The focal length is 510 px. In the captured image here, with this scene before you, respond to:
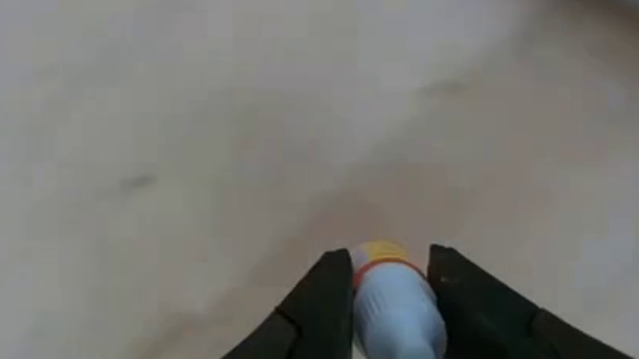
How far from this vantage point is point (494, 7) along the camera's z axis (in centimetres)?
13.5

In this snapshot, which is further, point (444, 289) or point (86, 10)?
point (86, 10)

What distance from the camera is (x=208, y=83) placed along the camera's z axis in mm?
129

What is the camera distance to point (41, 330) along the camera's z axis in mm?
130

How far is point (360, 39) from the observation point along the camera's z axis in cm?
13.2

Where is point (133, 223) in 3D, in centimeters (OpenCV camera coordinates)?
(-4.7, 1.1, 13.0)

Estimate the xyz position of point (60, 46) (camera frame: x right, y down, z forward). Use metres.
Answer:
(-0.063, -0.032, 0.124)

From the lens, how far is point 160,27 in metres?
0.126

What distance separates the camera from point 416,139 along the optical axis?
0.136 m

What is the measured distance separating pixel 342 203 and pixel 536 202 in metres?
0.056

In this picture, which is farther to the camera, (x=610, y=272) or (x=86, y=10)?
(x=610, y=272)

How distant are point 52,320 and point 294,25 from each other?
0.097 meters

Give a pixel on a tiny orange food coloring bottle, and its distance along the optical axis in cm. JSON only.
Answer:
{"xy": [397, 322], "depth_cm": 8.1}

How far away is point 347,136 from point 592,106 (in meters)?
0.072

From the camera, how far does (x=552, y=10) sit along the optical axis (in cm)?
13.7

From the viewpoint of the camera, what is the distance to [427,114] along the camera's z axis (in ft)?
0.445

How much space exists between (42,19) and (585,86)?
144 millimetres
